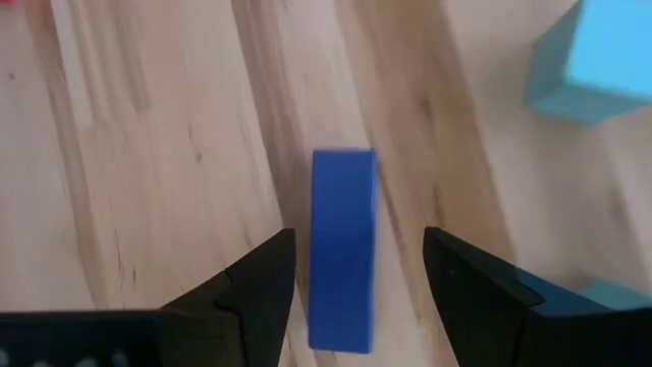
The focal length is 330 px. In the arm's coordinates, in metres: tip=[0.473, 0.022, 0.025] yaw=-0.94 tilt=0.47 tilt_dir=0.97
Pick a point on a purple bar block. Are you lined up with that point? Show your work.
Purple bar block: at (341, 254)
Spot straight below the gripper: (367, 237)
Offset right in the picture ≈ -0.010 m
Offset up in the picture ≈ -0.007 m
Picture right, in the arm's axes = (cos(yaw), sin(yaw)) = (cos(-0.94), sin(-0.94)) = (0.590, -0.808)
Picture up, in the arm's axes = (-sin(yaw), cos(yaw)) = (0.808, 0.590)
Move = offset right * picture right + offset up * picture up = -0.010 * (0.590, -0.808) + (-0.007) * (0.808, 0.590) = (-0.012, 0.004) m
Goal = tip + move = (0.473, 0.022) + (-0.012, 0.004) = (0.461, 0.026) m
Distance to move = sqrt((-0.012)^2 + 0.004^2) = 0.013 m
Lined up (within 0.02 m)? 0.013 < 0.02, so yes
